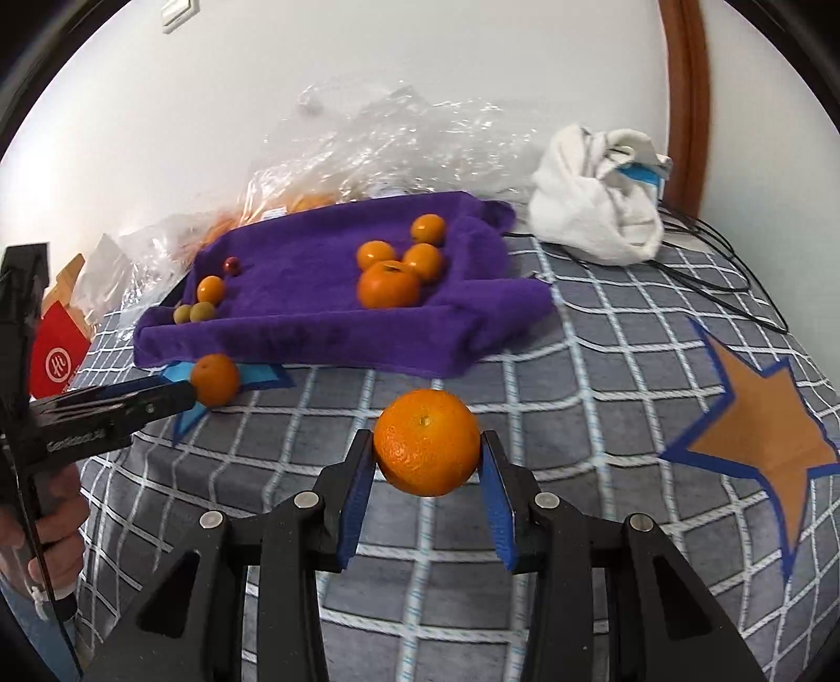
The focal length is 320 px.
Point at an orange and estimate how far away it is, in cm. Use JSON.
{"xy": [427, 450], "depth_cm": 10.2}
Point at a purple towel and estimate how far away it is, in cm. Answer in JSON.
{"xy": [336, 336], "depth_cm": 19.7}
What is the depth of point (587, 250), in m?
0.23
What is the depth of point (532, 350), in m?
0.19
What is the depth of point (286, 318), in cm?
19.8
